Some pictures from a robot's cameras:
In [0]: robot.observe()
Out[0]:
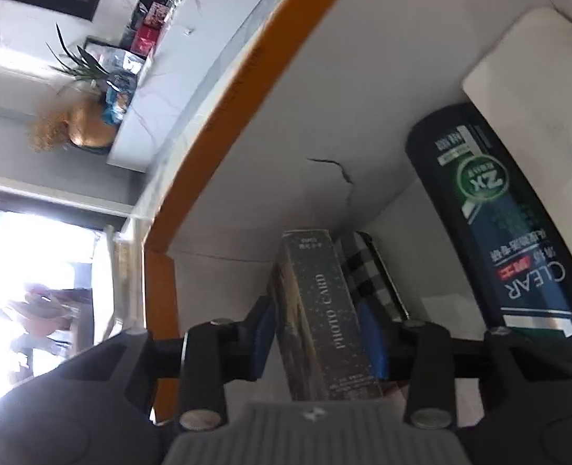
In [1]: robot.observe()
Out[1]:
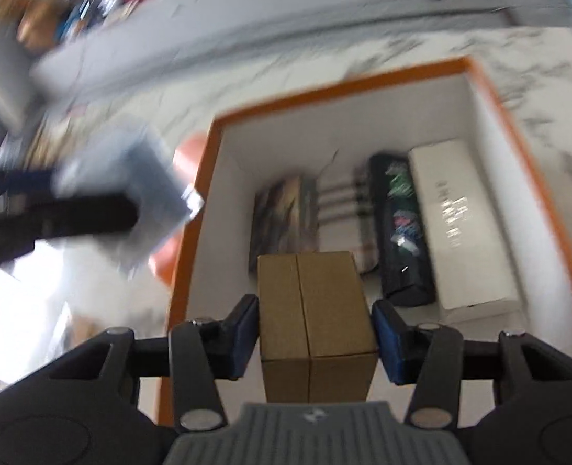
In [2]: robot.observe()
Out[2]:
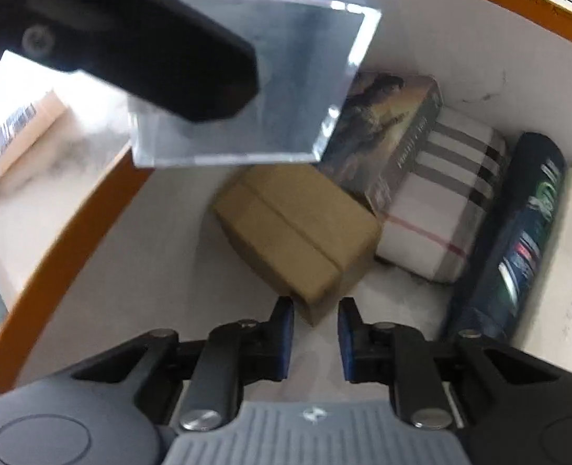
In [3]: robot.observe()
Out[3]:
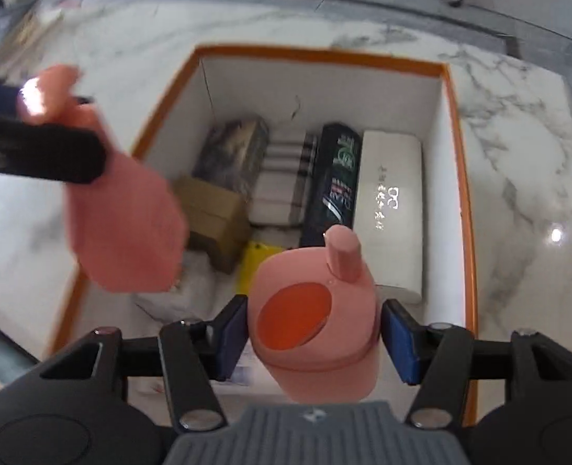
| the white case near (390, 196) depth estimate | 32 cm |
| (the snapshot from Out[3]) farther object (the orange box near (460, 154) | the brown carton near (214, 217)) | the brown carton |
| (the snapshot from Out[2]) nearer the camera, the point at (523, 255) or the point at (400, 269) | the point at (523, 255) |
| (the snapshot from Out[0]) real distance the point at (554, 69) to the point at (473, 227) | 7 cm |
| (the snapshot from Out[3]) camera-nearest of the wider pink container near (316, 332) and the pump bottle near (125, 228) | the wider pink container |
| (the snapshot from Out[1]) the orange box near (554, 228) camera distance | 16 cm |
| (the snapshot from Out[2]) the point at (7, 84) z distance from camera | 32 cm |
